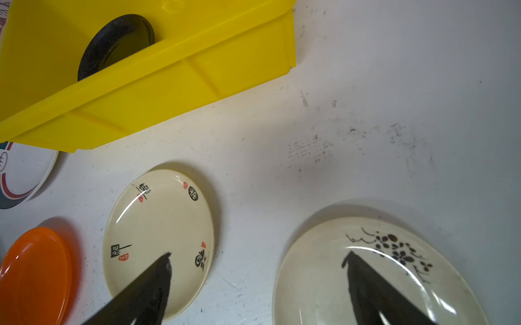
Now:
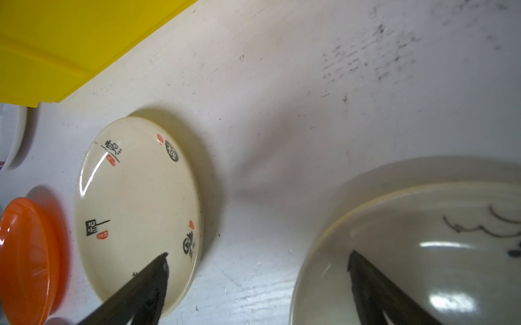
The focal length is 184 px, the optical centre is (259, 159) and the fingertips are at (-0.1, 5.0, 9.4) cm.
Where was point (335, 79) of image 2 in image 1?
[294, 159]
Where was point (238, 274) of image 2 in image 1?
[234, 279]
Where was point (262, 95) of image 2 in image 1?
[255, 162]
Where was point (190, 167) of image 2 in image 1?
[207, 204]
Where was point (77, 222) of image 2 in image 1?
[104, 246]
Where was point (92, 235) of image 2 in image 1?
[115, 257]
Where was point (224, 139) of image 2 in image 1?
[229, 187]
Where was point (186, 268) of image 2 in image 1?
[198, 278]
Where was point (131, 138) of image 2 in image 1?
[161, 183]
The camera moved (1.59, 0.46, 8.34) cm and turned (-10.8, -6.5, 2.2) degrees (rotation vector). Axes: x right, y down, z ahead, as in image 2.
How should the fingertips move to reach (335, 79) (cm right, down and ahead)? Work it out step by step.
In image 1: (294, 159)
Lens distortion: small, but non-square pixels can throw off triangulation
Depth ≈ 10.7 cm
Right of the camera ≈ 4.4 cm
Down from the camera ≈ -4.4 cm
Offset = (right, down, depth) - fingertips = (4.4, -4.4, 10.7) - (-0.1, 5.0, 9.4) = (4.5, -9.4, 1.3) cm
Would closing now pinch that exact spot? no
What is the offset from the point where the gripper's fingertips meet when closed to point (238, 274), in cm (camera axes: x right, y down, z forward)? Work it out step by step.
In image 1: (234, 279)
Lens distortion: small
Without the rotation = (234, 279) rotated by (10.8, 6.5, -2.2) degrees = (260, 234)
Disparity in y = 234 - 274 = -40 px
Pixels from centre = 234 - 159 = 75 px
Depth = (focal length · move down - pixels from centre · move ahead) / disparity = (184 · 0.46 - 75 · 8.34) / (-40) = (84.64 - 625.5) / (-40) = -540.86 / (-40) = 13.5 cm
Right of the camera ≈ -1.6 cm
Down from the camera ≈ 8.0 cm
Offset = (right, down, depth) - fingertips = (-1.6, 8.0, 13.5) - (-0.1, 5.0, 9.4) = (-1.5, 3.0, 4.1) cm
Would closing now pinch that exact spot? no
